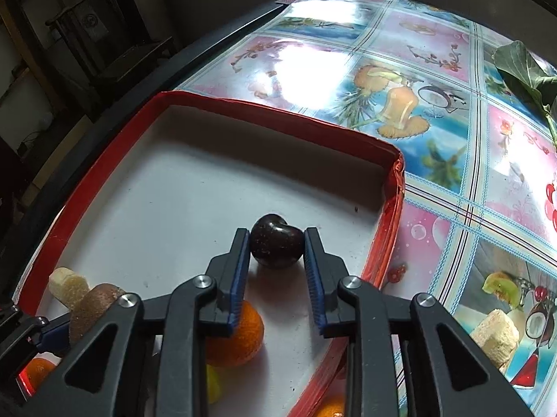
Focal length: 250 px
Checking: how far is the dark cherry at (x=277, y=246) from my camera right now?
~10.5 cm.
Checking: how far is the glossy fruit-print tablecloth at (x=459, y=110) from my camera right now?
~16.6 cm.
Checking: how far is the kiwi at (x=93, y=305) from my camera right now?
~8.2 cm.
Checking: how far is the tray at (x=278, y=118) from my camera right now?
~15.5 cm.
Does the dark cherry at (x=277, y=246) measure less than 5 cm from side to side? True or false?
True.
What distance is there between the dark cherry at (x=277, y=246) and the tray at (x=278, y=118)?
~8.4 cm.
